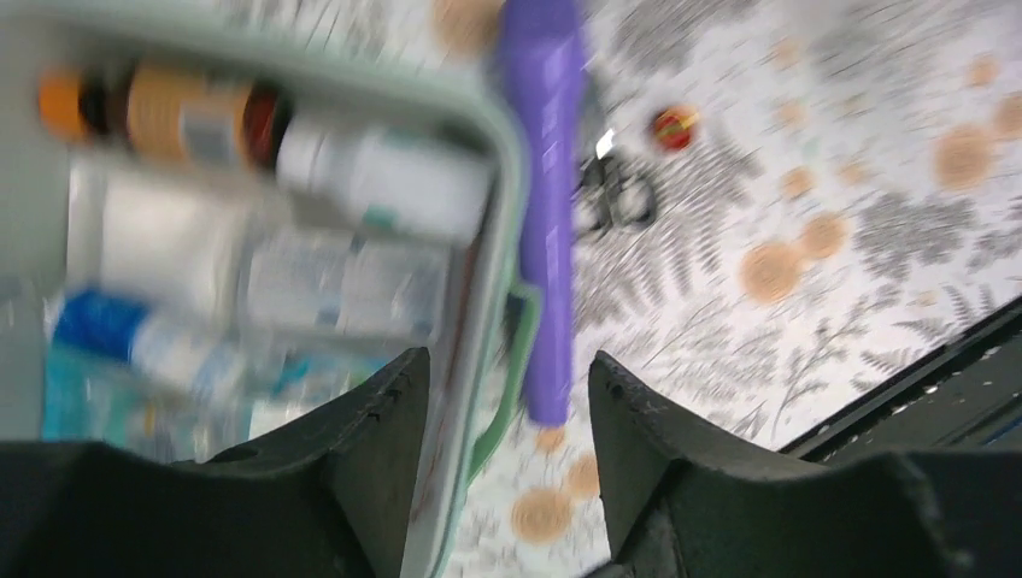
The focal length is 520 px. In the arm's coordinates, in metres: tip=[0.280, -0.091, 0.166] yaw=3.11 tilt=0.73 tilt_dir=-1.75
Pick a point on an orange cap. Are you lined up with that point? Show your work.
Orange cap: pixel (62, 83)
Going straight down, the gripper lands at: (473, 284)
Gap right in the picture ~ -0.193 m
Gap up in the picture ~ 0.101 m
Picture right, in the arm's axes = (cos(yaw), sin(yaw)) = (cos(3.11), sin(3.11)) = (-1.000, 0.032)
Picture up, in the arm's axes = (-sin(yaw), cos(yaw)) = (-0.032, -1.000)
Move = gap right * picture right + gap up * picture up = -0.193 * (-1.000, 0.032) + 0.101 * (-0.032, -1.000) = (0.190, -0.107) m
New position = tip + move = (0.280, -0.091) + (0.190, -0.107) = (0.470, -0.198) m
Distance to move = sqrt(0.190**2 + (-0.107)**2) = 0.218 m
Lined up (within 0.02 m)? 0.218 >= 0.02, so no
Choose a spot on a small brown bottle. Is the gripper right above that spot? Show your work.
Small brown bottle: pixel (189, 117)
Going straight down, the gripper lands at: (473, 284)
Gap right in the picture ~ -0.130 m
Gap up in the picture ~ 0.085 m
Picture right, in the arm's axes = (cos(yaw), sin(yaw)) = (cos(3.11), sin(3.11)) = (-1.000, 0.032)
Picture up, in the arm's axes = (-sin(yaw), cos(yaw)) = (-0.032, -1.000)
Move = gap right * picture right + gap up * picture up = -0.130 * (-1.000, 0.032) + 0.085 * (-0.032, -1.000) = (0.127, -0.089) m
New position = tip + move = (0.280, -0.091) + (0.127, -0.089) = (0.407, -0.180) m
Distance to move = sqrt(0.127**2 + (-0.089)**2) = 0.155 m
Lined up (within 0.02 m)? 0.155 >= 0.02, so no
